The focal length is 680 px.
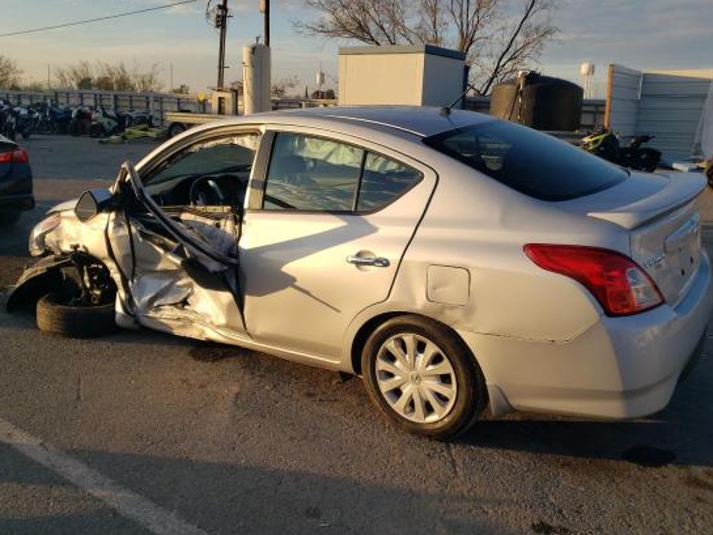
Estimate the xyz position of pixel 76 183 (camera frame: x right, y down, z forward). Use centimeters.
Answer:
(-524, -157, 1275)

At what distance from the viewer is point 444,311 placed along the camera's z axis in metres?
3.08

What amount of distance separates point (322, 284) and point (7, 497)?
1692 millimetres

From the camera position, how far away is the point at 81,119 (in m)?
29.2

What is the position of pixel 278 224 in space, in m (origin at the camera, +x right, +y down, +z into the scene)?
(-0.43, -0.23, 3.70)

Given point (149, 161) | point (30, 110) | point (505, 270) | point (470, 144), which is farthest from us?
point (30, 110)

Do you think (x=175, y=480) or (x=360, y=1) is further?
(x=360, y=1)

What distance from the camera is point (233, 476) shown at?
120 inches

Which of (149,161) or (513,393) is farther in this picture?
(149,161)

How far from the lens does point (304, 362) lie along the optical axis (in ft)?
12.4

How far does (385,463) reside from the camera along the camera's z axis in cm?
316

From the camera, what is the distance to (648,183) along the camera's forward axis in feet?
12.0

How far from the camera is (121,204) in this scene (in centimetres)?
421

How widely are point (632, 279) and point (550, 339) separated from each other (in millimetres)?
417

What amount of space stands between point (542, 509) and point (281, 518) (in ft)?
3.55

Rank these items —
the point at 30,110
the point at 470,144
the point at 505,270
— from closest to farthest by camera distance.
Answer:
1. the point at 505,270
2. the point at 470,144
3. the point at 30,110

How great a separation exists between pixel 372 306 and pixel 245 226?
97 cm

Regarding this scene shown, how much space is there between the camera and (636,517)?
108 inches

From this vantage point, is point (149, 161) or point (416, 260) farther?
point (149, 161)

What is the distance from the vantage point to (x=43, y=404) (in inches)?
148

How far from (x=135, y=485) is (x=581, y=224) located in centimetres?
225

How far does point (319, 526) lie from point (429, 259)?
1246mm

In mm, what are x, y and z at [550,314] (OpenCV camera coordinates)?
(814, 198, 2835)
